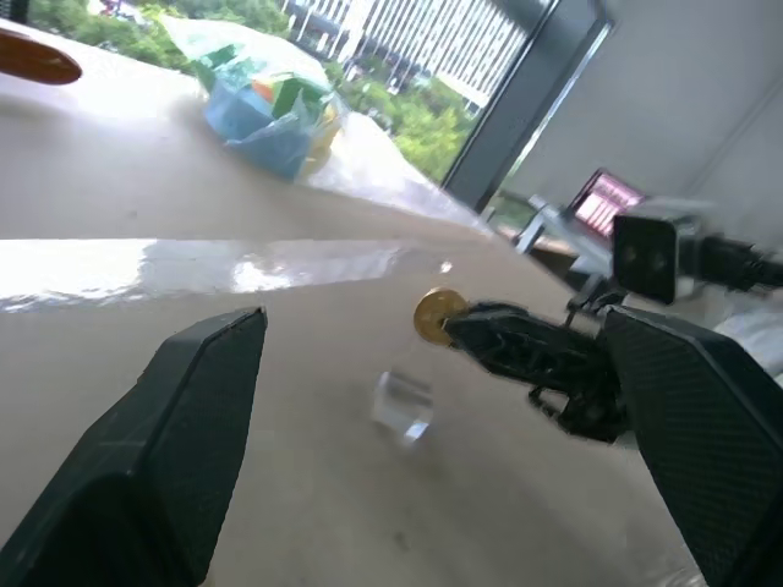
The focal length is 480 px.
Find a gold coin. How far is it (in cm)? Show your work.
Pixel: (436, 313)
Edges: (429, 342), (447, 289)
Apparent span = sqrt((447 - 429)^2 + (342 - 289)^2) = 56 px
True span ≈ 3.0 cm
Depth = focal length * true span / apparent span = 480 * 3.0 / 56 = 25.7 cm
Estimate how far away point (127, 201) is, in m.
0.311
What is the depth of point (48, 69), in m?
0.348
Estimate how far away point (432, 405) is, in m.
0.279
